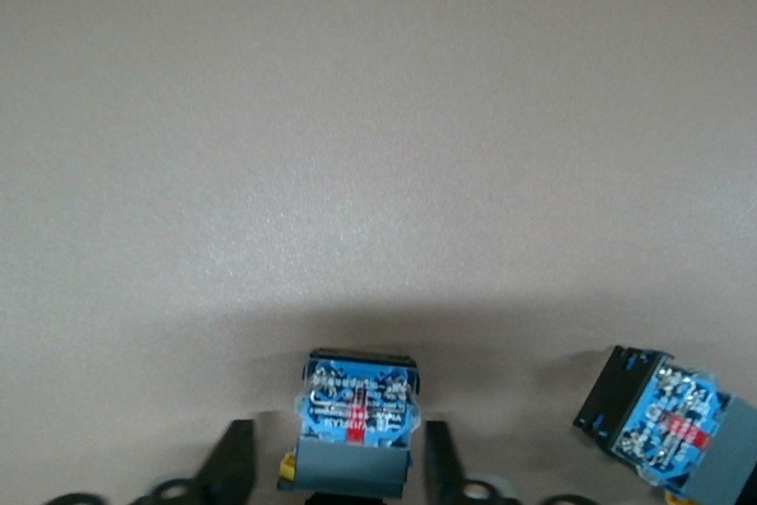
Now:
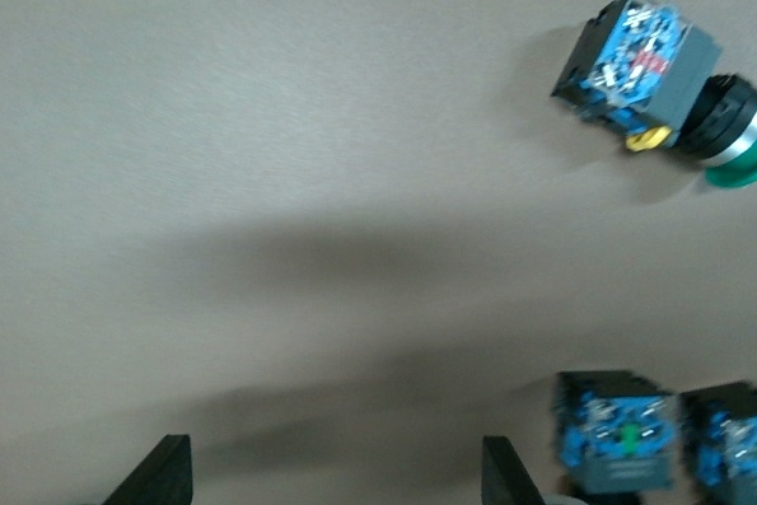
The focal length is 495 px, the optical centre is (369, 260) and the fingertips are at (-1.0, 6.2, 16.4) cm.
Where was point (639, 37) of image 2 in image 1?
[672, 405]
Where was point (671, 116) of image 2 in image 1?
[715, 501]
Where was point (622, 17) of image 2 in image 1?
[653, 380]
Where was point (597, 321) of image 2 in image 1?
out of view
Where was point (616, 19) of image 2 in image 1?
[645, 382]
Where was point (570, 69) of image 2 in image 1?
[593, 409]
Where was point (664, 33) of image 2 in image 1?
[702, 405]
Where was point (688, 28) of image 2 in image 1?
[731, 401]
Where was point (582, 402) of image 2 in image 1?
out of view
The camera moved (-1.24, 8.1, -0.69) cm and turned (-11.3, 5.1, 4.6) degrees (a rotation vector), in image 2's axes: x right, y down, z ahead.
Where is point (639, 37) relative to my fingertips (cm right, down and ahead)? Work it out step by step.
Match in image 1: (672, 405)
Lens distortion: small
Corrected for the turn = (672, 405) rotated by (11.3, -5.1, -4.6) degrees = (612, 278)
Disparity in y = 278 - 37 = 241 px
Pixels from centre = 278 - 260 = 18 px
Depth = (focal length · move down - pixels from centre · move ahead) / disparity = (495 · 8.1 - 18 · (-0.69)) / 241 = (4009.5 - (-12.42)) / 241 = 4021.92 / 241 = 16.7 cm
Right of the camera = (x - centre x) · depth / focal length = (639 - 369) · 16.7 / 495 = 9.1 cm
Down from the camera = (y - centre y) · depth / focal length = (37 - 260) · 16.7 / 495 = -7.5 cm
From the fingertips = (right, down, depth) - fingertips = (9.1, -7.5, 16.7) - (-1.0, 6.2, 16.4) = (10.1, -13.7, 0.3) cm
Would closing now pinch that exact spot? no
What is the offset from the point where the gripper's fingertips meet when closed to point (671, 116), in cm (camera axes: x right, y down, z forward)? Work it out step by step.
Match in image 1: (715, 501)
Lens distortion: small
Corrected for the turn = (715, 501) rotated by (11.3, -5.1, -4.6) degrees = (646, 357)
Disparity in y = 357 - 116 = 241 px
Pixels from centre = 357 - 260 = 97 px
Depth = (focal length · move down - pixels from centre · move ahead) / disparity = (495 · 8.1 - 97 · (-0.69)) / 241 = (4009.5 - (-66.93)) / 241 = 4076.43 / 241 = 16.9 cm
Right of the camera = (x - centre x) · depth / focal length = (671 - 369) · 16.9 / 495 = 10.3 cm
Down from the camera = (y - centre y) · depth / focal length = (116 - 260) · 16.9 / 495 = -4.9 cm
From the fingertips = (right, down, depth) - fingertips = (10.3, -4.9, 16.9) - (-1.0, 6.2, 16.4) = (11.3, -11.1, 0.5) cm
Would closing now pinch that exact spot? no
